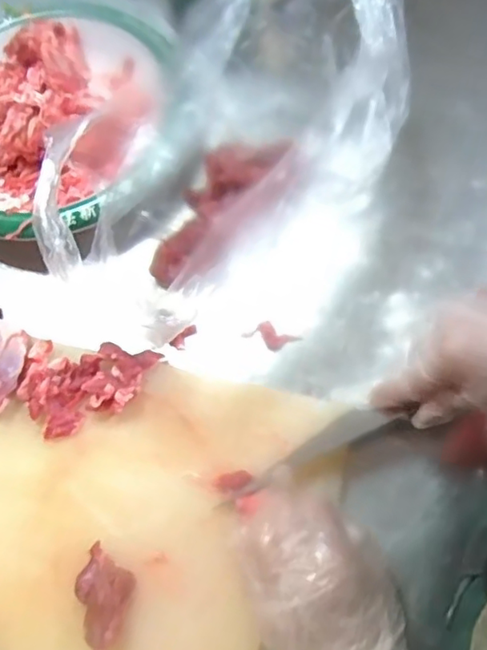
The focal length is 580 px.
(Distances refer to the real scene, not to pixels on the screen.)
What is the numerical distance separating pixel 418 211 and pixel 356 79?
0.156 metres

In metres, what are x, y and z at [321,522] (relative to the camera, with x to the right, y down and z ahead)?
(0.049, 0.122, 0.369)

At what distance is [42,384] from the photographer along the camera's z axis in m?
0.455

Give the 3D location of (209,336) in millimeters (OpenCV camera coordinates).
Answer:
(-28, 9, 480)

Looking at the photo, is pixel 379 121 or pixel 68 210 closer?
pixel 379 121

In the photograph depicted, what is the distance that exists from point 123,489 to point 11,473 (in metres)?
0.091

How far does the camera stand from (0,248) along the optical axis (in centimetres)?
53.4

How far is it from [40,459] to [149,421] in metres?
0.088

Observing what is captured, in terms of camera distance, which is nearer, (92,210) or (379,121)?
(379,121)

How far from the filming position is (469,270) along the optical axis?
48.1 centimetres

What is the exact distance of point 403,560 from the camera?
1.371 feet

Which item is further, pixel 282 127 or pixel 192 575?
pixel 282 127

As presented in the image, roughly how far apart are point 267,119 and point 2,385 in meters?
0.340

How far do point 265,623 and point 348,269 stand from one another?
0.877 feet

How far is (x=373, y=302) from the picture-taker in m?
0.476

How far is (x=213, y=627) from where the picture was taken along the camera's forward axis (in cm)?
41.1

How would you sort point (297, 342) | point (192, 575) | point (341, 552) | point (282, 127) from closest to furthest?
1. point (341, 552)
2. point (192, 575)
3. point (297, 342)
4. point (282, 127)

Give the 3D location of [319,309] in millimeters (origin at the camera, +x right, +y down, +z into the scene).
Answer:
(63, -13, 476)

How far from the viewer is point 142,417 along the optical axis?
1.481 ft

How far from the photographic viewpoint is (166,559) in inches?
16.59

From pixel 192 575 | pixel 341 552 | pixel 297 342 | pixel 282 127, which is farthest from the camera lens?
pixel 282 127

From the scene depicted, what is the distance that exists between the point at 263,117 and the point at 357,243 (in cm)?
17.0

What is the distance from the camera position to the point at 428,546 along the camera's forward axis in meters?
0.418
